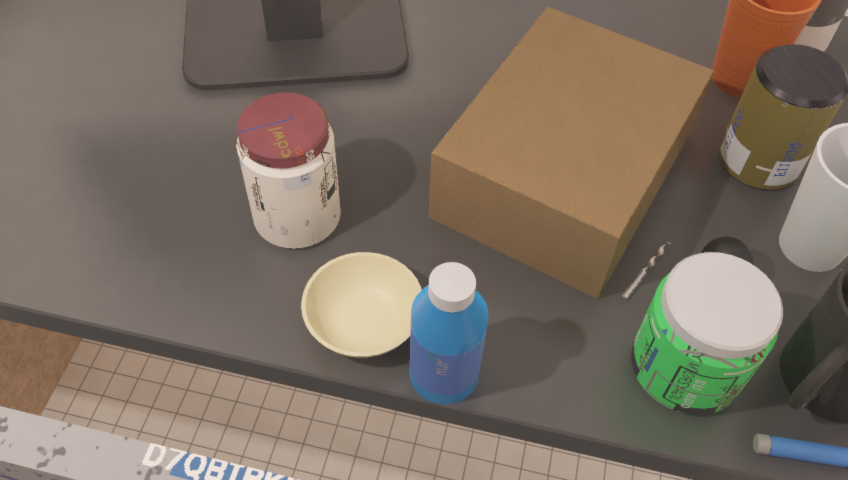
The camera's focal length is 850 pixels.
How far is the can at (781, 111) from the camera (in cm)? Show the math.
Actual size ≈ 12.4 cm
Edge pixels: (741, 181), (818, 50)
Apparent size = √((818 − 741)² + (181 − 50)²) = 152 px
Distance = focal length × actual size ÷ apparent size = 850 × 12.4 ÷ 152 = 69.3 cm
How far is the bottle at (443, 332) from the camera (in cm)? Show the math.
Actual size ≈ 5.0 cm
Edge pixels: (410, 332), (485, 332)
Apparent size = 485 − 410 = 75 px
Distance = focal length × actual size ÷ apparent size = 850 × 5.0 ÷ 75 = 56.7 cm
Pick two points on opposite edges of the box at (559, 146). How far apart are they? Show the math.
Actual size ≈ 22.2 cm
Edge pixels: (507, 254), (614, 32)
Apparent size = √((614 − 507)² + (254 − 32)²) = 246 px
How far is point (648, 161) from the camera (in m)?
0.662
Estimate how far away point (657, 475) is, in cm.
134.8
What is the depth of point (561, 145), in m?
0.670
